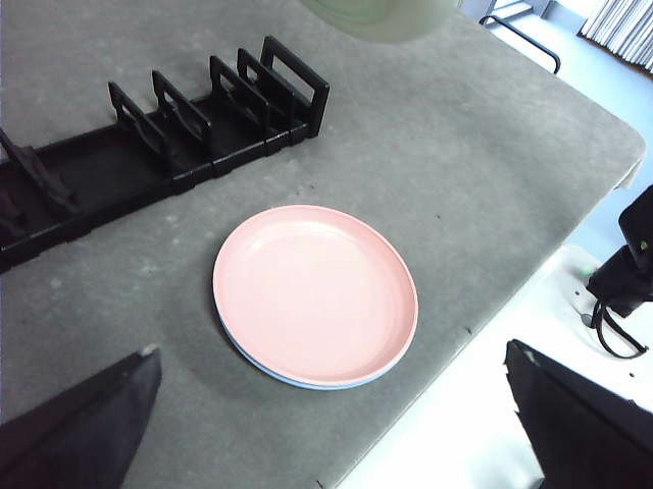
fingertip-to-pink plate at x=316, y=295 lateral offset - Left 0.019 metres.
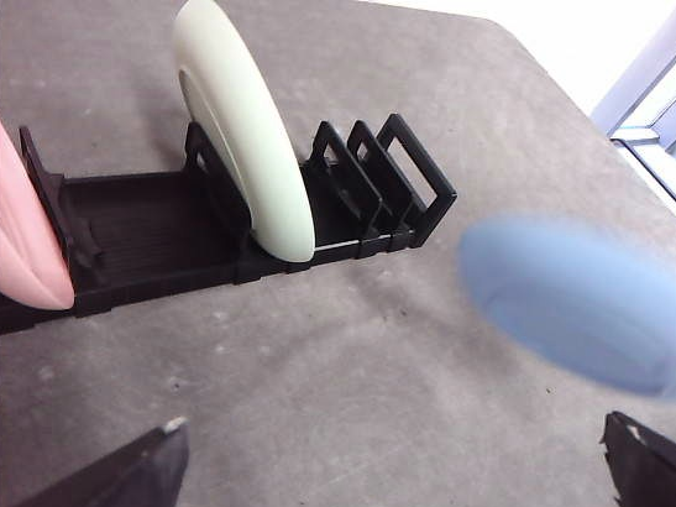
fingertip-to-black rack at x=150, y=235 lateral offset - Left 0.201 metres.
